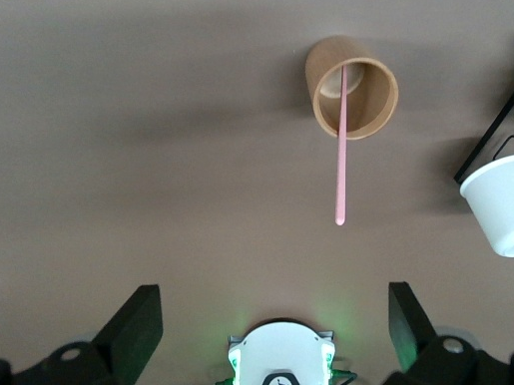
> Looking down the gripper's axis, how far ahead of the tips is the pale-pink chopstick at pixel (340, 205)?
Estimated 17.4 centimeters.
> Left of the end effector or right of it, where's the pale-pink chopstick at pixel (340, 205)?
The answer is right.
